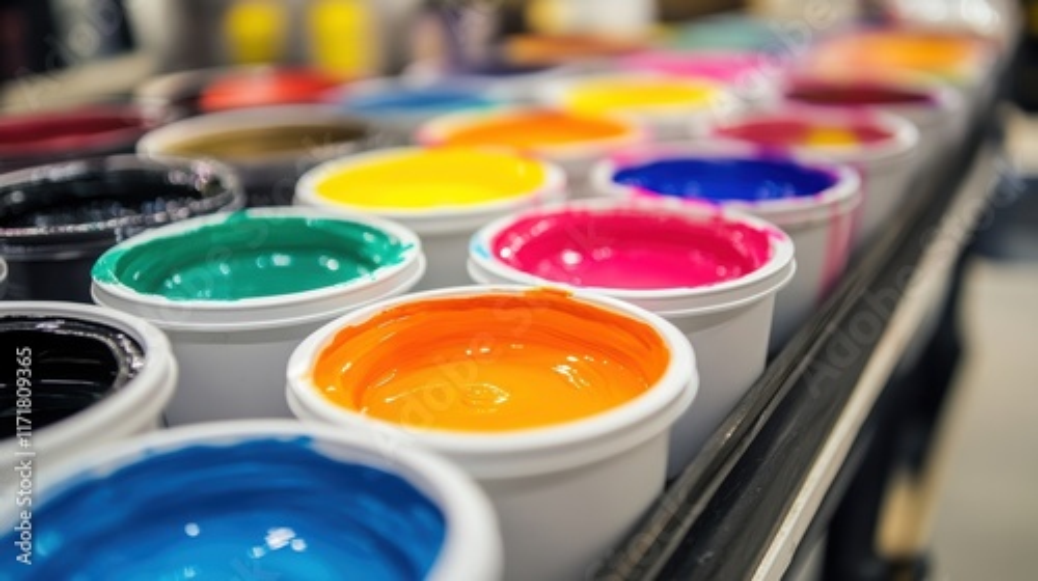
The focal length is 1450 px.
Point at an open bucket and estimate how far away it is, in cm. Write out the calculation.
Position in the image: (250, 295)
Edge pixels: (100, 303), (420, 245)
Span in pixels = √((420 − 100)² + (303 − 245)²) = 325 px
True span ≈ 13.8 cm
Distance = focal length × true span / span in pixels = 1450 × 13.8 / 325 = 61.6 cm
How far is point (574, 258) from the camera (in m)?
0.67
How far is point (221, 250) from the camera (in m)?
0.65
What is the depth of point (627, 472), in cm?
51.3
